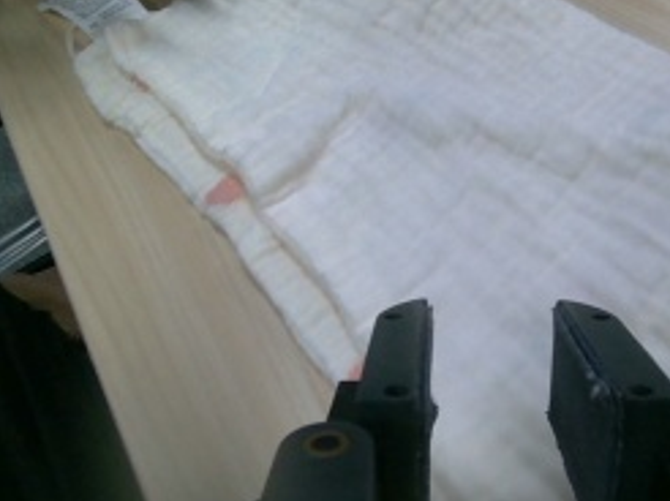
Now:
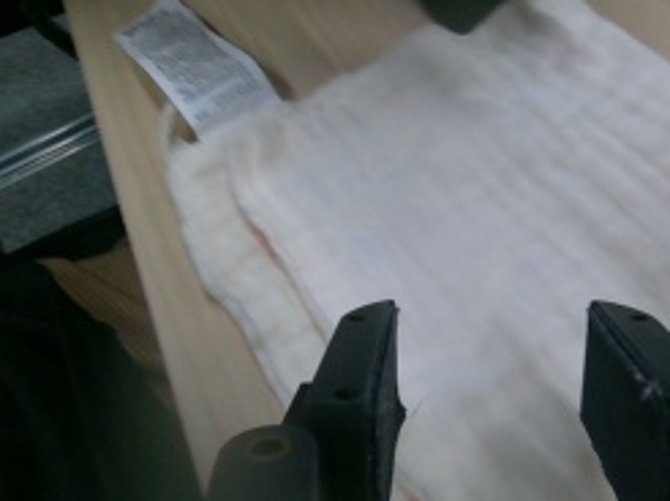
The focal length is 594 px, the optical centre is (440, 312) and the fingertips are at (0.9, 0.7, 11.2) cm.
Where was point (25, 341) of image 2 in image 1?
out of view
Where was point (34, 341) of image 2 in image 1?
out of view
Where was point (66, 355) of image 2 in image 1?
[9, 333]
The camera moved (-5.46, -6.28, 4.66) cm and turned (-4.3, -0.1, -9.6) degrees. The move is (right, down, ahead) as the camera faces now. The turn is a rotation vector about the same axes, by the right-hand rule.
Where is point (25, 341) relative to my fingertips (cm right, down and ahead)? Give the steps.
Same point in image 1: out of view, so can't triangulate
Depth ≈ 24.1 cm
Right of the camera ≈ -17.0 cm
Down from the camera ≈ 1.2 cm
Offset = (right, down, depth) - fingertips = (-17.0, 1.2, 24.1) - (0.9, 0.7, 11.2) = (-17.9, 0.5, 12.9) cm
Between the fingers? no
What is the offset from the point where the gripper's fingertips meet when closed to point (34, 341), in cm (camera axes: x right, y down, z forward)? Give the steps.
Same point in image 1: out of view, so can't triangulate
Depth ≈ 24.2 cm
Right of the camera ≈ -16.7 cm
Down from the camera ≈ 1.2 cm
Offset = (right, down, depth) - fingertips = (-16.7, 1.2, 24.2) - (0.9, 0.7, 11.2) = (-17.6, 0.5, 13.0) cm
Between the fingers? no
